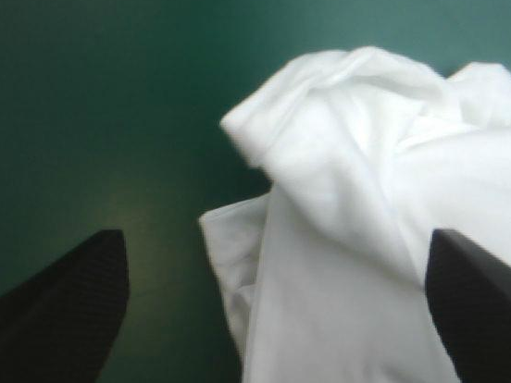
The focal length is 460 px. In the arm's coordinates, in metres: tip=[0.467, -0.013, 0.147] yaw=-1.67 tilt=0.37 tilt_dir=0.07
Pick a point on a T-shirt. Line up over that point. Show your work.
T-shirt: at (372, 218)
Spot straight below the gripper: (289, 225)
Error right in the picture ≈ 0.029 m
Error up in the picture ≈ 0.005 m
Picture right, in the arm's axes = (cos(yaw), sin(yaw)) = (cos(-1.67), sin(-1.67)) = (-0.099, -0.995)
Picture up, in the arm's axes = (-sin(yaw), cos(yaw)) = (0.995, -0.099)
Move = error right × picture right + error up × picture up = 0.029 × (-0.099, -0.995) + 0.005 × (0.995, -0.099) = (0.002, -0.029) m
Target = tip + move = (0.467, -0.013) + (0.002, -0.029) = (0.469, -0.042) m
Distance to move = √(0.002² + (-0.029)²) = 0.029 m
Lined up before the move (within 0.02 m)? 0.029 ≥ 0.02, so no
